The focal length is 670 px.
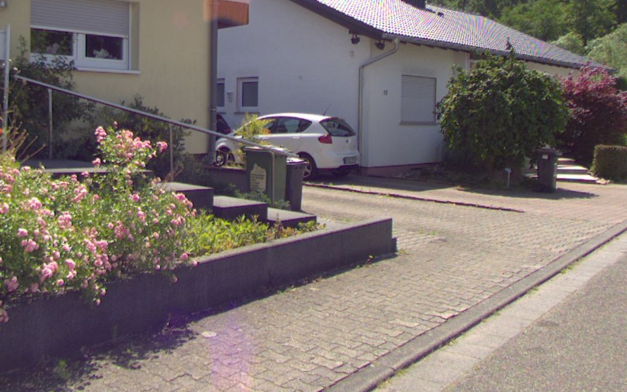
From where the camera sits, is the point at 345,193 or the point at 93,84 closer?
the point at 93,84

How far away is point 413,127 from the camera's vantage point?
64.2 feet

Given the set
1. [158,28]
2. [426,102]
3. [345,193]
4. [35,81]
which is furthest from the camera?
[426,102]

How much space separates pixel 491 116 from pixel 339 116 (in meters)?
3.42

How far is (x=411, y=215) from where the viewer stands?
1138 centimetres

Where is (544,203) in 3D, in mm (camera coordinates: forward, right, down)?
(13637, 4185, 76)

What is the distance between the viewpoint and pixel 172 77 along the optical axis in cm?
947

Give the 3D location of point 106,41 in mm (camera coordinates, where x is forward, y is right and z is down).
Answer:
(10531, -3426, -2452)

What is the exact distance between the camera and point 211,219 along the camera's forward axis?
21.0ft

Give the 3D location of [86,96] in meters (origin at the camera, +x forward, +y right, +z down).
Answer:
(8.33, -2.97, -1.23)

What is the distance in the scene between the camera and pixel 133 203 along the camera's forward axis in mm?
4426

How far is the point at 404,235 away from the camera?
9.17 m

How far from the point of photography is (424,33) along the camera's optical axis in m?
18.1

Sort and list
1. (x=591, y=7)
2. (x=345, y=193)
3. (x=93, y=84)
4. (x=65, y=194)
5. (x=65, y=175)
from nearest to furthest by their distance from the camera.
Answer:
(x=65, y=194)
(x=65, y=175)
(x=93, y=84)
(x=345, y=193)
(x=591, y=7)

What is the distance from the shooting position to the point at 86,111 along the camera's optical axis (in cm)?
780

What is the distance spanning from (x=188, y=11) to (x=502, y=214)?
6.03 metres

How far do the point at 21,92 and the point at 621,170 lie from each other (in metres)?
17.4

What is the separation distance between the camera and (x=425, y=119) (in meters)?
20.2

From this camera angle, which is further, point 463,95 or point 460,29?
point 460,29

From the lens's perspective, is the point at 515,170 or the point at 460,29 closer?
the point at 515,170

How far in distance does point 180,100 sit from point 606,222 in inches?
267

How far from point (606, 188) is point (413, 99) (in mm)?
5153

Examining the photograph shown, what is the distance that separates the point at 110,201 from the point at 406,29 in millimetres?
14364
